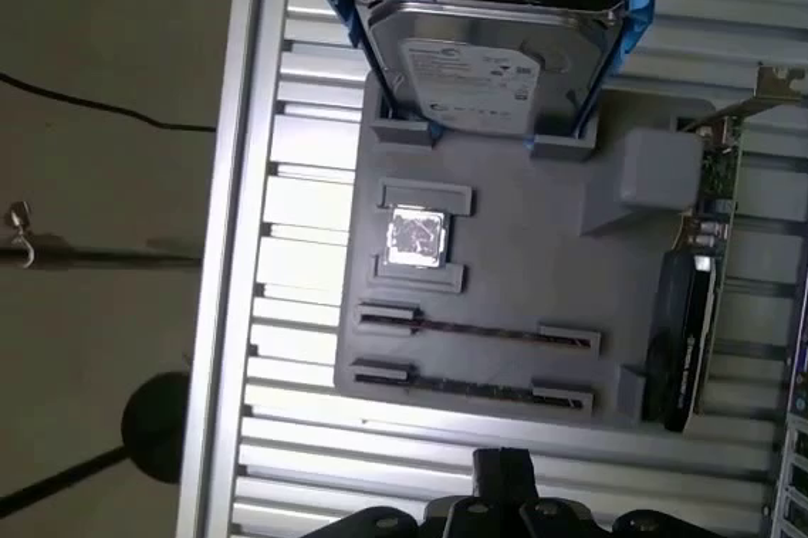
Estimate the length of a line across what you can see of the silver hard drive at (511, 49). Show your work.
True size ≈ 10.2 cm
Edges: (364, 35), (612, 59)
Size in pixels = √((612 - 364)² + (59 - 35)²) = 249 px
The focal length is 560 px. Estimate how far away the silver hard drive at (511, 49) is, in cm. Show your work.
Depth = focal length · true size / size in pixels = 560 · 10.2 / 249 = 22.9 cm
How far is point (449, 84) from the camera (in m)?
0.27
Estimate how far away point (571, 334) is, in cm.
32.6
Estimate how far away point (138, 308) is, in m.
1.22
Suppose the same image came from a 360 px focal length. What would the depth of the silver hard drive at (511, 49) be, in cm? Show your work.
Depth = focal length · true size / size in pixels = 360 · 10.2 / 249 = 14.7 cm
